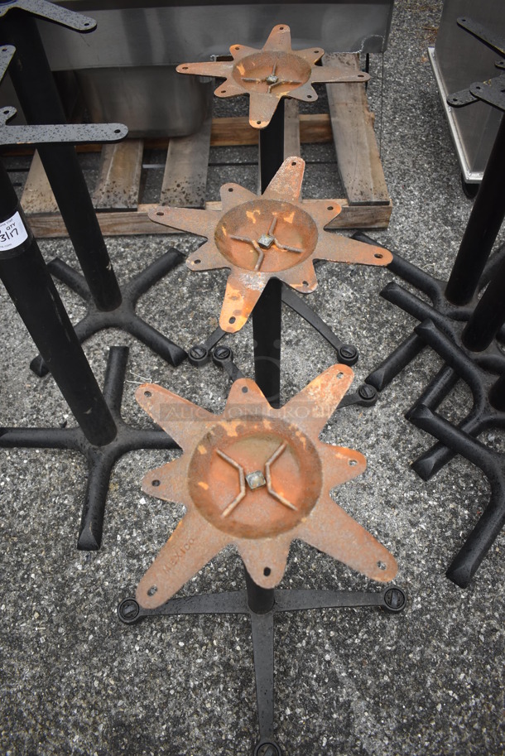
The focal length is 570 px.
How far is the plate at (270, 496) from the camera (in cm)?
67.9
